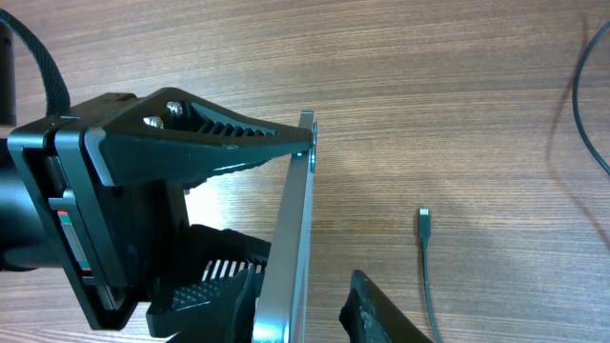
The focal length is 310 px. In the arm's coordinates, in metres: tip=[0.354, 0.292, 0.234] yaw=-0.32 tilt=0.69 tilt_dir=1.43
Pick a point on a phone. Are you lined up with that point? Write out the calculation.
Phone: pixel (290, 229)
Where the gripper would land if it went straight down: (301, 284)
Offset right in the image ≈ -0.003 m
Offset up in the image ≈ 0.016 m
Image right, in the arm's axes = (cos(yaw), sin(yaw)) = (cos(-0.32), sin(-0.32)) = (0.949, -0.315)
Image up, in the arm's axes = (-sin(yaw), cos(yaw)) = (0.315, 0.949)
Move = offset right · image right + offset up · image up = -0.003 · (0.949, -0.315) + 0.016 · (0.315, 0.949) = (0.002, 0.016) m
Target = tip + move = (0.354, 0.292) + (0.002, 0.016) = (0.356, 0.308) m
Distance to move = √(0.002² + 0.016²) = 0.016 m
Lined up (within 0.02 m)? 0.016 < 0.02, so yes
